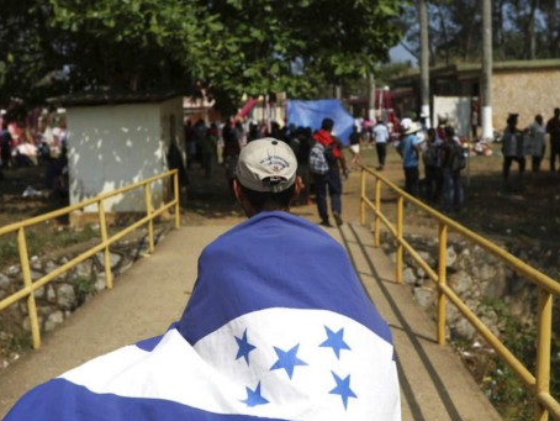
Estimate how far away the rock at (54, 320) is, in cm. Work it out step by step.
Endpoints: (43, 328), (63, 312)
Real span ≈ 36.8 cm
Apparent span = √((63 - 43)² + (328 - 312)²) = 26 px
Focal length ≈ 750 px
Distance from the camera = focal length · real span / apparent span = 750 · 36.8 / 26 = 1061.5 cm
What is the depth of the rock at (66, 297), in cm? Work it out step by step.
Endpoints: (66, 283), (66, 309)
Real span ≈ 38.4 cm
Apparent span = 309 - 283 = 26 px
Distance from the camera = focal length · real span / apparent span = 750 · 38.4 / 26 = 1107.7 cm
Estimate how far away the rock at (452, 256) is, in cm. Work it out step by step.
Endpoints: (451, 246), (451, 267)
Real span ≈ 33.2 cm
Apparent span = 267 - 246 = 21 px
Distance from the camera = focal length · real span / apparent span = 750 · 33.2 / 21 = 1185.7 cm
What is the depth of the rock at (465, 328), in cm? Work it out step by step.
Endpoints: (456, 321), (473, 338)
Real span ≈ 32.3 cm
Apparent span = √((473 - 456)² + (338 - 321)²) = 24 px
Distance from the camera = focal length · real span / apparent span = 750 · 32.3 / 24 = 1009.4 cm
